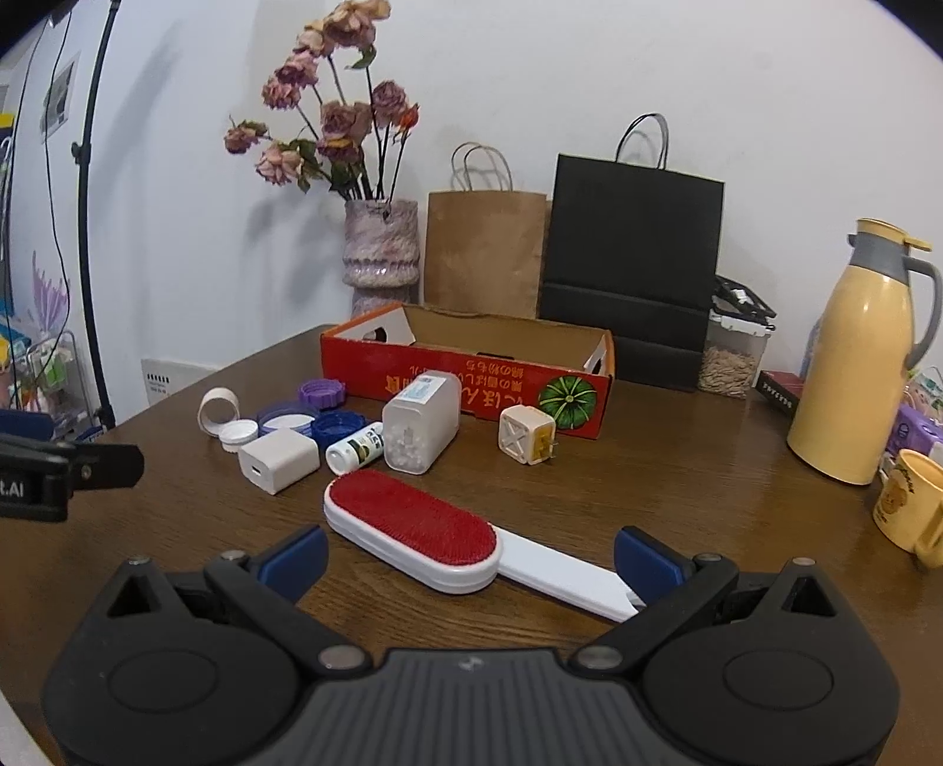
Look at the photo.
Which way, right or left in the camera's view, would the white charger move if kicked on the side turned away from the cream plug adapter? Right
If you average the pixel positions of the small white bottle at pixel (354,448) and the cream plug adapter, is the result to the left or right of the cream plug adapter? Left
If this photo were printed mirror-reversed across a two-page spread, which page would the white charger be on, left or right? Right
